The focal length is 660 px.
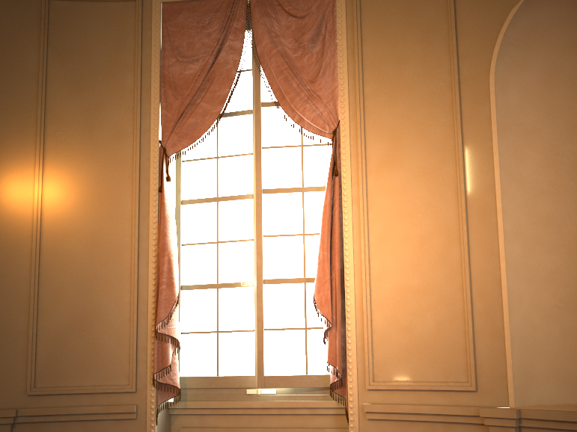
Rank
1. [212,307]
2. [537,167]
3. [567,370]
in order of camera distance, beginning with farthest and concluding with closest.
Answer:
1. [212,307]
2. [537,167]
3. [567,370]

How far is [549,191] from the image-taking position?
3.66 meters

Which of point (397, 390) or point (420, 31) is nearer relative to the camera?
point (397, 390)

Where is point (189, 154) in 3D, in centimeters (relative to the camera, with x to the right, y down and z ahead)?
(-72, -45, 494)

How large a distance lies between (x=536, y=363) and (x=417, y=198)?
1161 millimetres

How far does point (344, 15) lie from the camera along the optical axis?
14.6ft

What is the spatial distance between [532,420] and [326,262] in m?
1.52

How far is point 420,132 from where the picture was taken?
13.1 feet

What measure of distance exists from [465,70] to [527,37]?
0.38 metres

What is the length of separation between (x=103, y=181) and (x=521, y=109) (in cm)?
280

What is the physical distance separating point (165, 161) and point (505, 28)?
2386 millimetres

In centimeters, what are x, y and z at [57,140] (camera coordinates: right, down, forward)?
(-159, -52, 475)

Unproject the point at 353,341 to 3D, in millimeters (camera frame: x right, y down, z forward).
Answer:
(398, 767, 4013)

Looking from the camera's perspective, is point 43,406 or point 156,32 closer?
point 43,406

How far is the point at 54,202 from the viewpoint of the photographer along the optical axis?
15.3 feet

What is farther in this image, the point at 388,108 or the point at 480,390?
the point at 388,108

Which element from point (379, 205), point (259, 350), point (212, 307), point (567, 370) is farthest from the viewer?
point (212, 307)

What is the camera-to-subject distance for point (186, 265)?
478cm

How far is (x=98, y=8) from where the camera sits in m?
4.96

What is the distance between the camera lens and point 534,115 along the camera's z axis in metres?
3.75

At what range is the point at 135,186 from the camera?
4667mm

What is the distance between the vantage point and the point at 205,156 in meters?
4.90

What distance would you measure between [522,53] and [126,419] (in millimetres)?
3354
